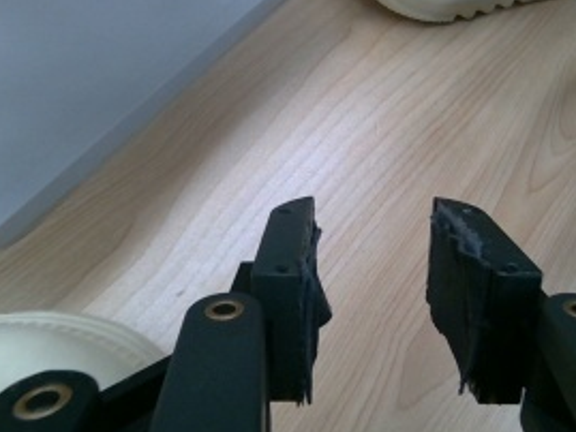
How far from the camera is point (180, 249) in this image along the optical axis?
0.633 feet

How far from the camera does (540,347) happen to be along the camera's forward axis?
68mm

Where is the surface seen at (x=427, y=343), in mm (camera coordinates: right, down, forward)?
(58, 53, 187)

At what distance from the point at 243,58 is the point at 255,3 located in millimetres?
31

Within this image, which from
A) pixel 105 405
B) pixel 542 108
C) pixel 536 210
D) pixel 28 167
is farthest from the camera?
pixel 542 108

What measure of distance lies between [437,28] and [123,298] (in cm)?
22.1

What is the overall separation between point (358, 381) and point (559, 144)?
170mm

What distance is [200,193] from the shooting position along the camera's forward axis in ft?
0.671

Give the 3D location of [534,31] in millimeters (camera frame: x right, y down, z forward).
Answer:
(151, -114, 275)

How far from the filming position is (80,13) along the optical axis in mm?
227

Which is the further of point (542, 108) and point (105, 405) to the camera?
point (542, 108)

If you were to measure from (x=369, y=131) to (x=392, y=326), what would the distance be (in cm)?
9.6

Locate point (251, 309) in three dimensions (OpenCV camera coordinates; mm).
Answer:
(-6, 15, 75)

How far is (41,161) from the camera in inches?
7.62

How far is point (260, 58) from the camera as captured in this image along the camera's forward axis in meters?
0.240

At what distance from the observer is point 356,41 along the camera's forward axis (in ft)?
0.829

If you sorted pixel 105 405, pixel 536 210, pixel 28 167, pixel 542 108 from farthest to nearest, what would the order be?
pixel 542 108, pixel 536 210, pixel 28 167, pixel 105 405

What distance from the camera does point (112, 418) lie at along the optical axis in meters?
0.066

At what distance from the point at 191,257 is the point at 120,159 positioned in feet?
0.180

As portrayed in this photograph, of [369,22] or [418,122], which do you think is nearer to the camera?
[418,122]

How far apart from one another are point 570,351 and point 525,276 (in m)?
0.014

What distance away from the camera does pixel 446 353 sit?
186 mm

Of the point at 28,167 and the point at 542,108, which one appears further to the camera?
the point at 542,108
